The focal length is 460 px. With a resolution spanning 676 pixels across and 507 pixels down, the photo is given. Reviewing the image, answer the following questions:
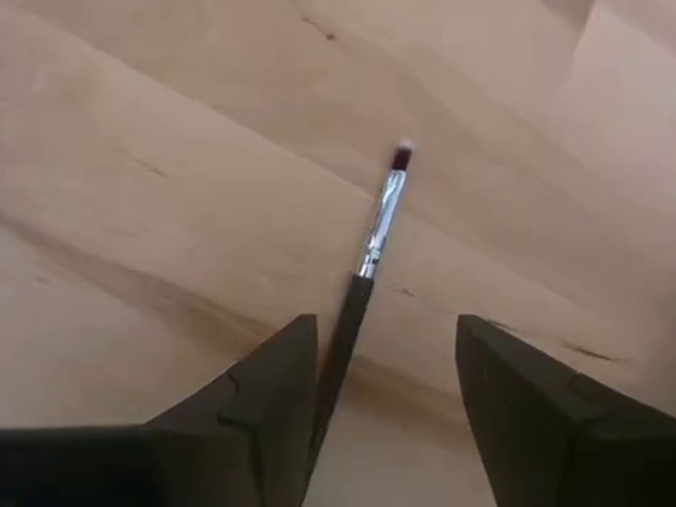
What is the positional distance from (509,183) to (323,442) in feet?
0.311

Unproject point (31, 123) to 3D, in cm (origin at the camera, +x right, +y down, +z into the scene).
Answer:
(-7.7, -3.3, 11.6)

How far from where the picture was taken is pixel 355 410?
0.128 m

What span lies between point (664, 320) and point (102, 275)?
0.570 ft

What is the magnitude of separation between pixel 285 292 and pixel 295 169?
0.034 meters

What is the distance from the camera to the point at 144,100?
0.122 metres

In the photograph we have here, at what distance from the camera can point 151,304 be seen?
0.119m

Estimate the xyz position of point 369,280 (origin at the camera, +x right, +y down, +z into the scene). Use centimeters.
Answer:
(0.9, 0.8, 13.0)

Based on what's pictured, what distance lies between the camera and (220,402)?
65 millimetres

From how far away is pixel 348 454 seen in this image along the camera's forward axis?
127 millimetres

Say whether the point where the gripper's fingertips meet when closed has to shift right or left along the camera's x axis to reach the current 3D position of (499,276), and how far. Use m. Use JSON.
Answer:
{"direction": "right", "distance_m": 0.036}

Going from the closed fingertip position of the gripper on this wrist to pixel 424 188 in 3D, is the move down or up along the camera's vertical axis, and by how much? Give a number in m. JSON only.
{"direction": "up", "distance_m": 0.039}

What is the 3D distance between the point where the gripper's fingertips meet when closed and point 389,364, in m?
0.026

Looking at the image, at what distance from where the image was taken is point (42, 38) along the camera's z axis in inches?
4.63

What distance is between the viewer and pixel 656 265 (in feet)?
0.494

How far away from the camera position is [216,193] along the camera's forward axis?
0.407ft

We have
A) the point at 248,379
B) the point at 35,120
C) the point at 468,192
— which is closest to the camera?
the point at 248,379

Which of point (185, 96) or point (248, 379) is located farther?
point (185, 96)

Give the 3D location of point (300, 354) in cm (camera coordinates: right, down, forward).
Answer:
(-0.7, 1.8, 8.3)

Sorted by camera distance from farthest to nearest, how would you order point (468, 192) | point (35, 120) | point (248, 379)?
1. point (468, 192)
2. point (35, 120)
3. point (248, 379)

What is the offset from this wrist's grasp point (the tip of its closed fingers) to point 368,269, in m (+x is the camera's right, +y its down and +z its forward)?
(-0.005, -0.014, 0.022)

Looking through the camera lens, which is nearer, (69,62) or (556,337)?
(69,62)

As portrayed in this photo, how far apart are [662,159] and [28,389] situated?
7.97 inches

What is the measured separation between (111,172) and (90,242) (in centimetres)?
1.9

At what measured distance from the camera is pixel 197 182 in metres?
0.123

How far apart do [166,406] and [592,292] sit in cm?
13.2
